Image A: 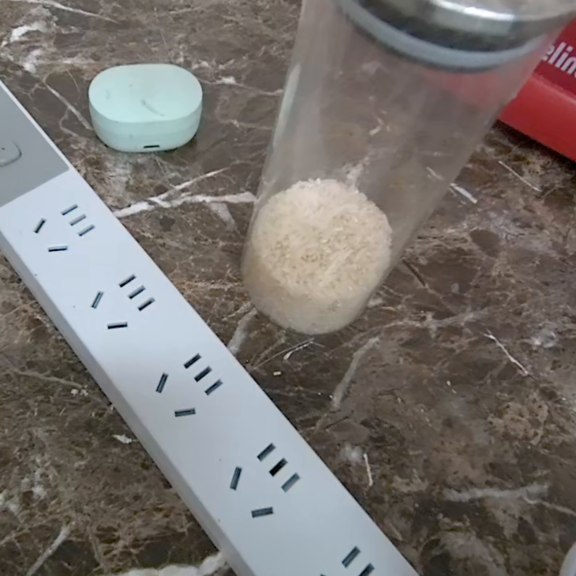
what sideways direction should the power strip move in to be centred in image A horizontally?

Right.

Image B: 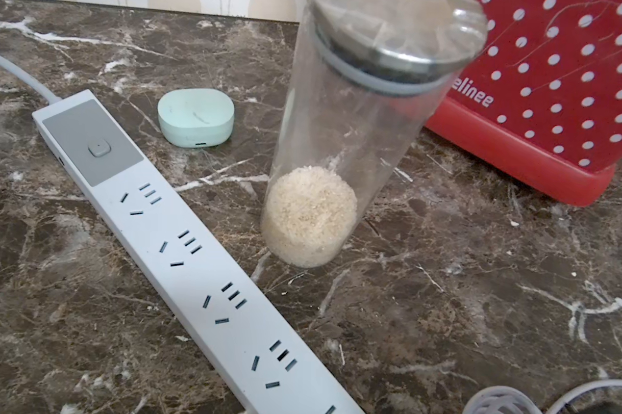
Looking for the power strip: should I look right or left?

Left.

